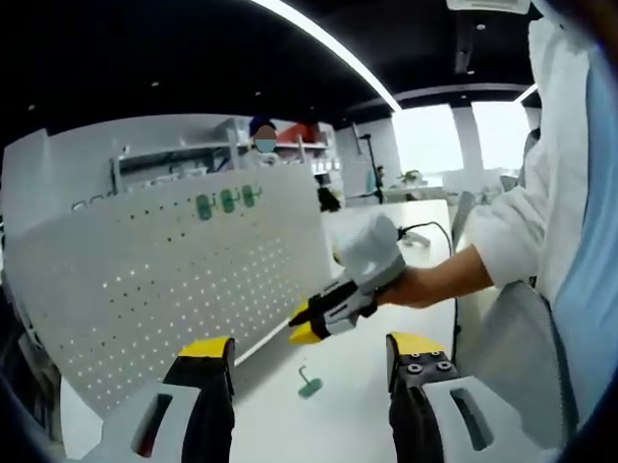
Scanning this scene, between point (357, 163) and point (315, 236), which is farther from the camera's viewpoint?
point (357, 163)

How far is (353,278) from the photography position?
9.27 inches

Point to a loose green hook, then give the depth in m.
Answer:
(309, 384), 0.298 m

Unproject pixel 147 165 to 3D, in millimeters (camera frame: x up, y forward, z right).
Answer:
(796, 1946, -1908)

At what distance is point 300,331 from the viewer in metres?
0.264

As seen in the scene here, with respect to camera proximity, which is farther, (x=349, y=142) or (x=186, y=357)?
(x=349, y=142)

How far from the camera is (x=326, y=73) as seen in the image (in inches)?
116.04

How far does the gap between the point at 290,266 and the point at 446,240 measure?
0.675 meters

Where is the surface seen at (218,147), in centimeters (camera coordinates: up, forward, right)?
(110.5, 249.4, -117.5)

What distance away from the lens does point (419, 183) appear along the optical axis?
10.989 feet

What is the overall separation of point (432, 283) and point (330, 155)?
16.202 feet

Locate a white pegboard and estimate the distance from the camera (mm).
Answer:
(152, 283), 262 mm

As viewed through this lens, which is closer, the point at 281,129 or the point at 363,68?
the point at 363,68

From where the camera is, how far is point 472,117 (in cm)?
359.7

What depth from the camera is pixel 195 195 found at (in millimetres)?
330

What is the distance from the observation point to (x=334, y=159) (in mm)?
4718

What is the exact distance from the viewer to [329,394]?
10.84 inches

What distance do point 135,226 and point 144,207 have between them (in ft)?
0.105

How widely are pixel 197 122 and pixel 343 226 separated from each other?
8.985 ft
